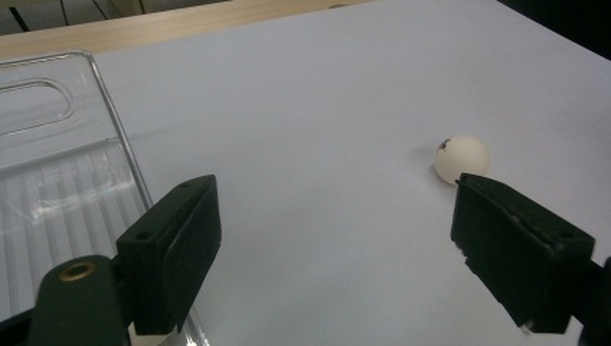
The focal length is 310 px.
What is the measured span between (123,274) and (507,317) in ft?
0.731

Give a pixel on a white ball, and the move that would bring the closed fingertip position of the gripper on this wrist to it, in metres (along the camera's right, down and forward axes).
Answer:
(463, 160), offset (0.107, -0.017, 0.118)

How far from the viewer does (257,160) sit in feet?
0.809

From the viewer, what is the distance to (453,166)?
0.236 m

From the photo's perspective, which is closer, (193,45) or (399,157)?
(399,157)

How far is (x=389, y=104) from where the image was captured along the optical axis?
12.20 inches

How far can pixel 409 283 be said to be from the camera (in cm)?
20.2

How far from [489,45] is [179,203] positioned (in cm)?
47.0

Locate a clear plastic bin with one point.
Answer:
[64,165]

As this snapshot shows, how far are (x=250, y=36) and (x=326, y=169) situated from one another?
19.6 cm

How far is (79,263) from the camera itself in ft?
0.204

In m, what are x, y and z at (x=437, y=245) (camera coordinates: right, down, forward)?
(0.093, 0.051, 0.221)

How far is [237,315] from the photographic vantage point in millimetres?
177

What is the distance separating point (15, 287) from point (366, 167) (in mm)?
237

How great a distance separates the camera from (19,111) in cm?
24.3

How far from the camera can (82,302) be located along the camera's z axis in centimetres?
5.3

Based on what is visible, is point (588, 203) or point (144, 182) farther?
point (588, 203)

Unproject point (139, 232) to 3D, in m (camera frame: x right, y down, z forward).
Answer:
(-0.035, 0.012, 0.065)

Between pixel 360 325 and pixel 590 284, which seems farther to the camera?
pixel 360 325
